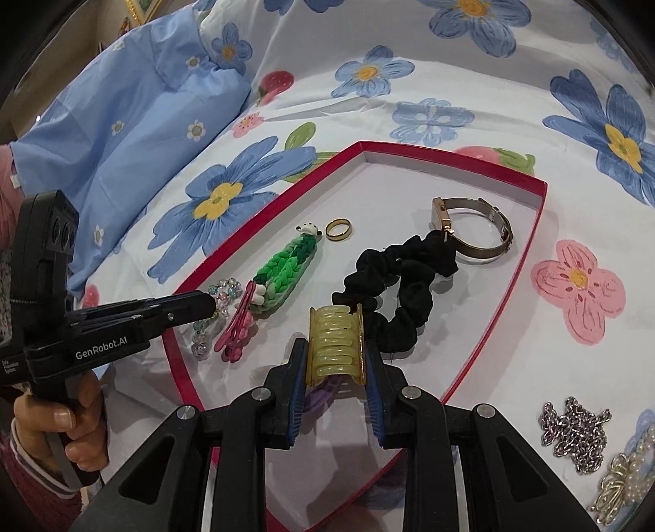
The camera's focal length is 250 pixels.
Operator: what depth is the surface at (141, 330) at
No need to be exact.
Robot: 11 centimeters
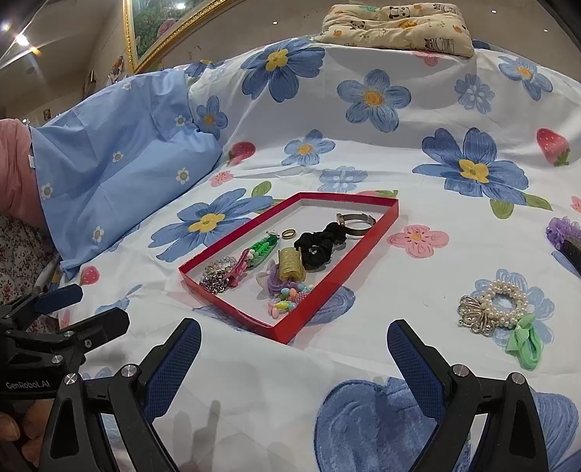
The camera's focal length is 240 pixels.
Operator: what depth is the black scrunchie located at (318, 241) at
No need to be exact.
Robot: 31 centimeters
